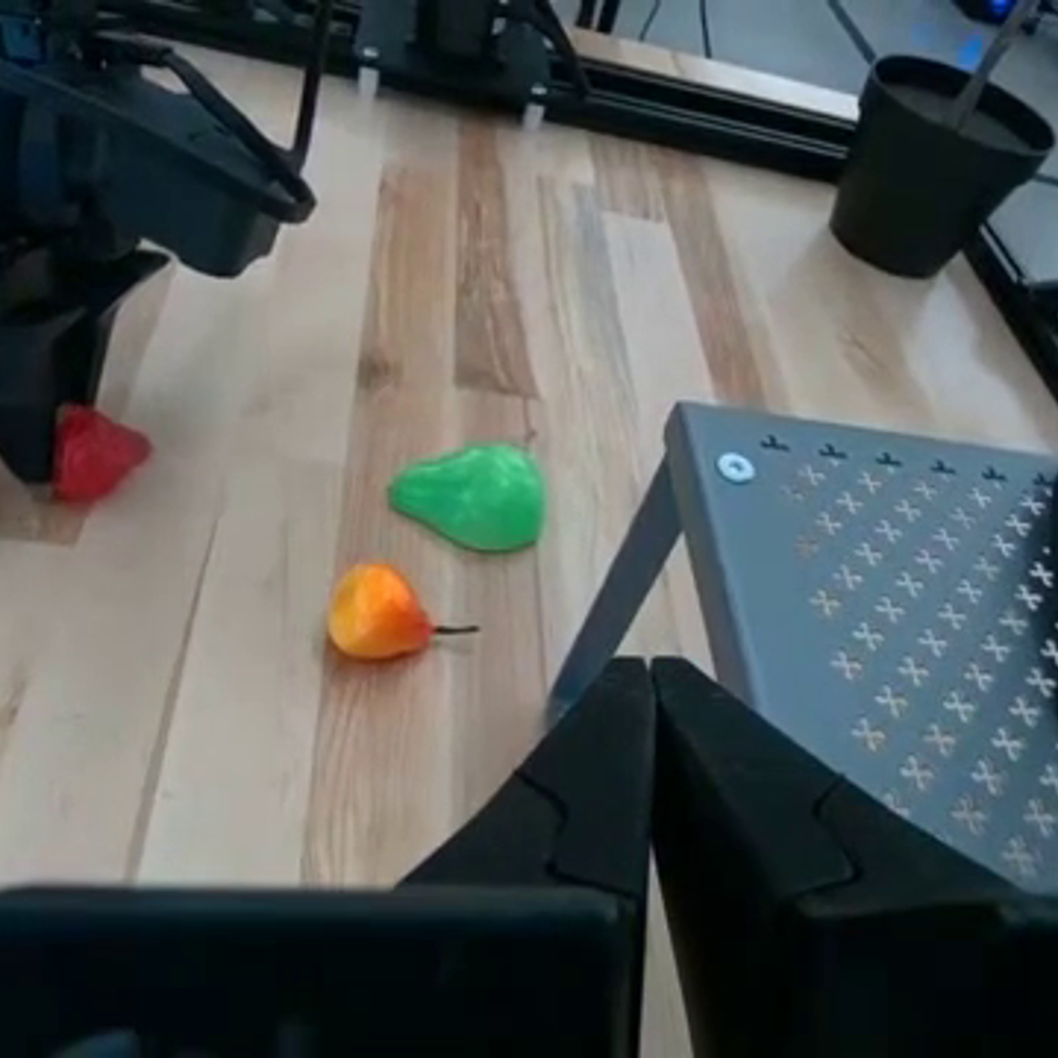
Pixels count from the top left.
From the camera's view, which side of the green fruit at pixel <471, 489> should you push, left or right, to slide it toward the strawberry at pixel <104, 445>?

Right

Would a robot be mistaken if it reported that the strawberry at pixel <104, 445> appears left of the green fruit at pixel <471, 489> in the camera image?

No

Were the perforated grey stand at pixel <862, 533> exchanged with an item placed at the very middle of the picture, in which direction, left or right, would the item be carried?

Right

